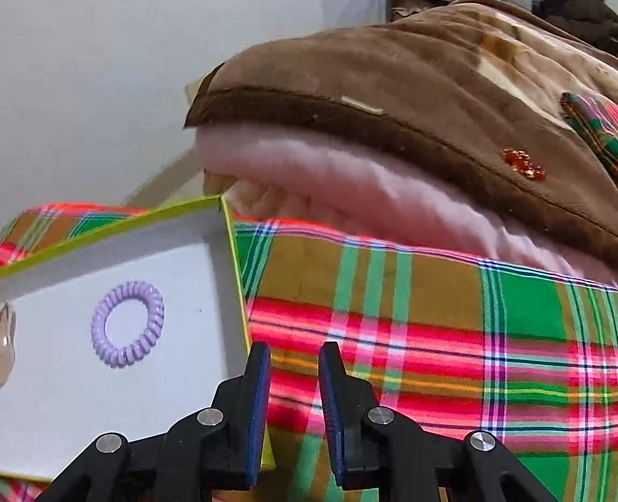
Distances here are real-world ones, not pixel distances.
Find the distance between the spot at pixel (416, 65) and the spot at pixel (321, 229).
Answer: 10.4 inches.
What depth does the camera see the spot at pixel (416, 65) at?
Answer: 12.9 inches.
Under 20 inches from the camera, the spot at pixel (312, 157)? Reply YES or NO.
Answer: YES.
What's the depth of the spot at pixel (327, 257) in this frame?
Answer: 7.5 inches.
Report the depth value at the spot at pixel (238, 168).
Answer: 13.2 inches.
